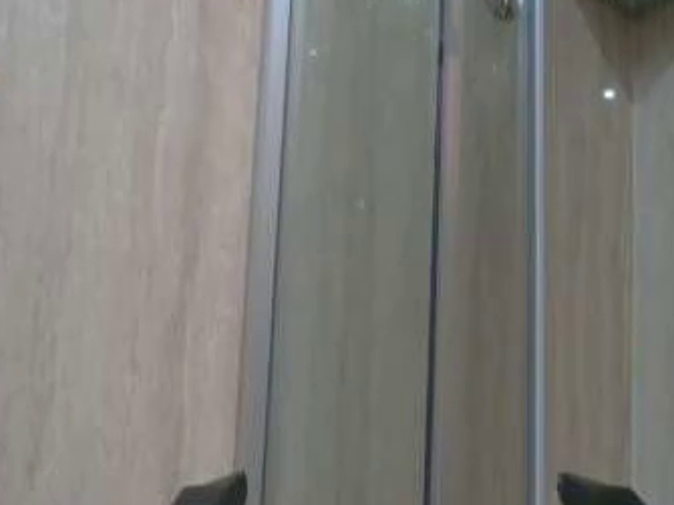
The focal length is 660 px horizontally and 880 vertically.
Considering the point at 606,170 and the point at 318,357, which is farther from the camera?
the point at 606,170

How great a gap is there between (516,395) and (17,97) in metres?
0.645

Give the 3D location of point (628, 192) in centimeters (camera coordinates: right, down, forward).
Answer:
(62.8, -9.8, 137.2)

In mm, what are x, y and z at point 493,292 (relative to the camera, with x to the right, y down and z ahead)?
(138, 26, 564)

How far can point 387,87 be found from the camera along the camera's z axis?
0.727m

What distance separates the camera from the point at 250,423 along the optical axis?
889 millimetres

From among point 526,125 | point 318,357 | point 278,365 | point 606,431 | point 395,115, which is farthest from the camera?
point 606,431

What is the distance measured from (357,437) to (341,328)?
9.7cm

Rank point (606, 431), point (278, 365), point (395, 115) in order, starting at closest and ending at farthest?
point (395, 115)
point (278, 365)
point (606, 431)

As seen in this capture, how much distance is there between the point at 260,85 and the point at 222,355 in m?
0.298

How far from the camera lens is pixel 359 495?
0.678m

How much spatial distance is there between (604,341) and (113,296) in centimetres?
94.7

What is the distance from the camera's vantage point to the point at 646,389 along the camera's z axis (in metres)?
1.288

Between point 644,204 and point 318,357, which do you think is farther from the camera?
point 644,204

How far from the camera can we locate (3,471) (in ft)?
2.525

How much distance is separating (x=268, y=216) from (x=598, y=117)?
790 millimetres

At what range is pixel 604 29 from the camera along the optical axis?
139.0cm

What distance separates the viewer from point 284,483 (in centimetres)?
82.9

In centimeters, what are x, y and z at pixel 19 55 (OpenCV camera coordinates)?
(-38.6, -18.0, 81.9)

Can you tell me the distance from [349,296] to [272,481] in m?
0.249

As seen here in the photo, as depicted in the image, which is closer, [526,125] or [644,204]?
[526,125]

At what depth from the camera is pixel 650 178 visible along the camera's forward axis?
4.416ft

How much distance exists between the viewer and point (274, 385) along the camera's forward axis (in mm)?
891
